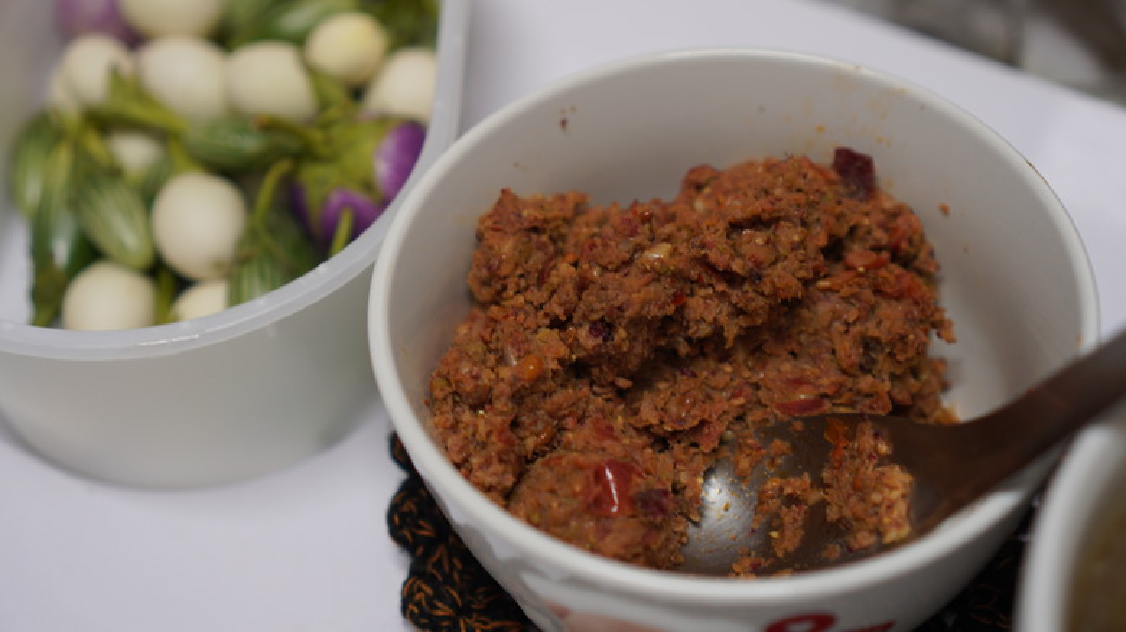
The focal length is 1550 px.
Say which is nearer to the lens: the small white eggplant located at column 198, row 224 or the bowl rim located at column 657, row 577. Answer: The bowl rim.
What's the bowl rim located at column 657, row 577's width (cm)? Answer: Roughly 11.1 cm.
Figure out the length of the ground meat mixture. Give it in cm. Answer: Roughly 9.5 cm.
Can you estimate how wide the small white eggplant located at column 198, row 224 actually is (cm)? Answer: Roughly 2.5 cm.
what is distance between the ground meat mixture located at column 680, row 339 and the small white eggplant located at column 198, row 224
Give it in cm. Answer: Roughly 12.6 cm.
